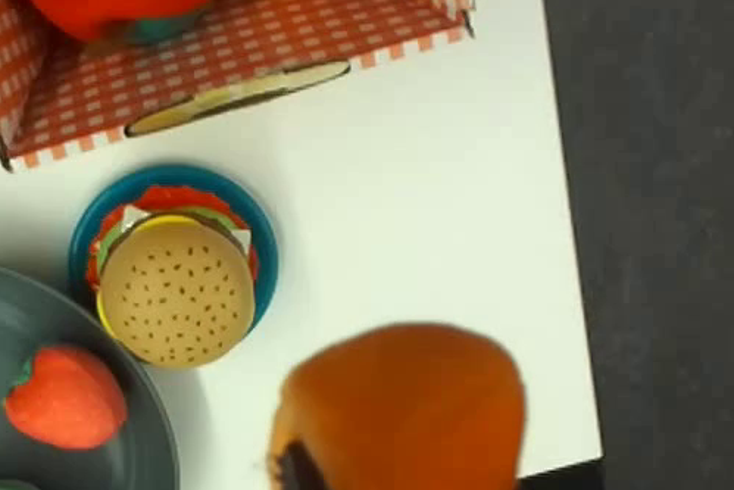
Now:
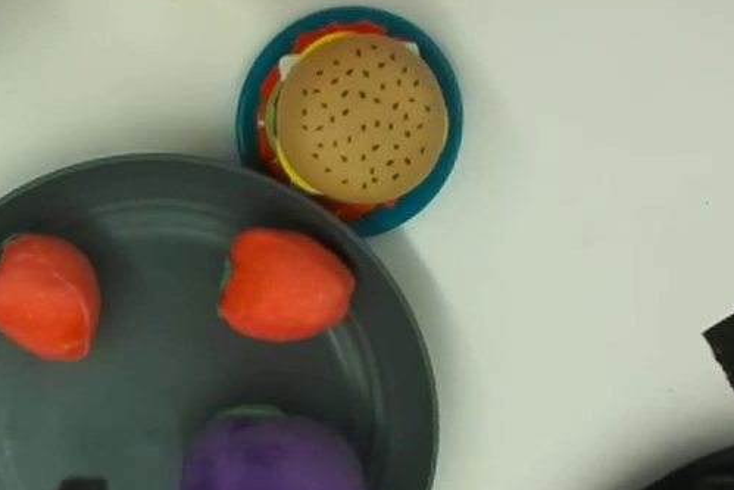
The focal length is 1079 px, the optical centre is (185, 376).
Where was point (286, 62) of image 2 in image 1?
[131, 212]
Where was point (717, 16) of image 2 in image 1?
[509, 270]
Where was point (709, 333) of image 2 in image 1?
out of view
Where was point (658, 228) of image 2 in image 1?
hidden
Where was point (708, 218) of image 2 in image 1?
hidden
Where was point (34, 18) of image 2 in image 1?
out of view
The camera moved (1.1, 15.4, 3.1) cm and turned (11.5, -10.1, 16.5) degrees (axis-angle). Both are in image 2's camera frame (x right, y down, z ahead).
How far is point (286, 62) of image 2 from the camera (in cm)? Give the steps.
In image 1: (131, 212)
Lens distortion: small
With the camera's turn undone = (131, 212) rotated by (-11.5, 10.1, -16.5) degrees = (306, 422)
Disparity in y = 422 - 62 = 360 px
Pixels from centre = 422 - 376 = 46 px
Depth = (focal length * move down - pixels from centre * move ahead) / disparity = (1079 * 15.4 - 46 * 3.1) / 360 = (16616.6 - 142.6) / 360 = 16474 / 360 = 45.8 cm
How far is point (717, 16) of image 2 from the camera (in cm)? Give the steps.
In image 1: (509, 270)
Lens distortion: small
With the camera's turn undone = (509, 270) rotated by (-11.5, 10.1, -16.5) degrees = (709, 363)
Disparity in y = 363 - 16 = 347 px
Pixels from centre = 363 - 376 = -13 px
Depth = (focal length * move down - pixels from centre * move ahead) / disparity = (1079 * 15.4 - (-13) * 3.1) / 347 = (16616.6 - (-40.3)) / 347 = 16656.9 / 347 = 48.0 cm
